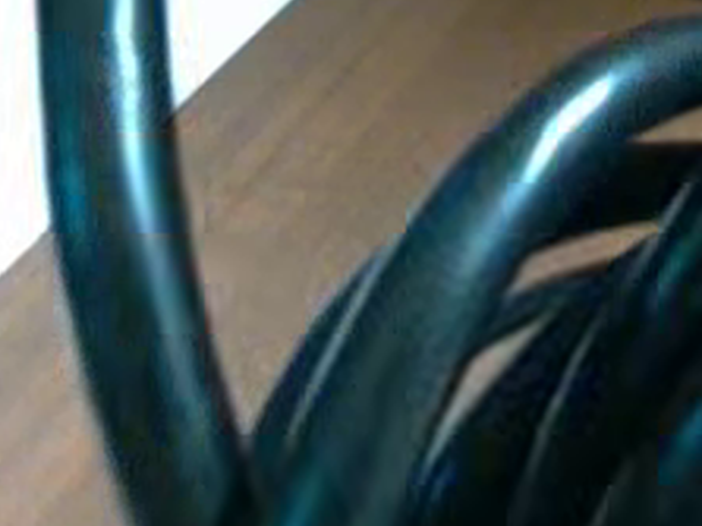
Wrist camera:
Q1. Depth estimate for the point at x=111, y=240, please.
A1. The camera is 6.8 cm from the point at x=111, y=240.

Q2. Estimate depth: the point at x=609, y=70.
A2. 7.0 cm or so.

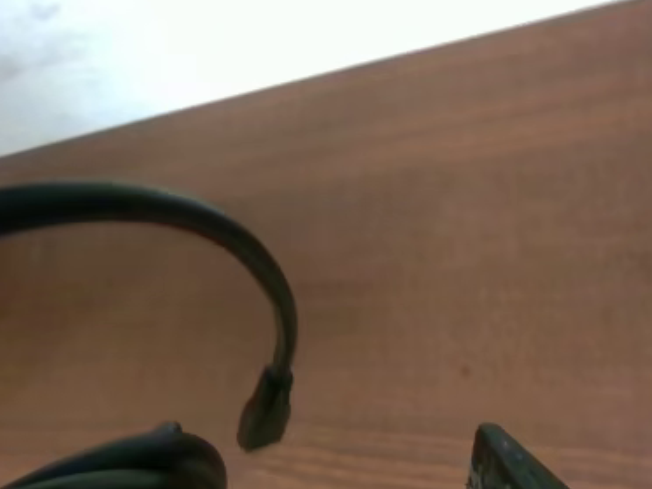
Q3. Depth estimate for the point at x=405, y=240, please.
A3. The camera is 48.1 cm from the point at x=405, y=240.

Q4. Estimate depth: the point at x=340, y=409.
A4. 43.3 cm or so.

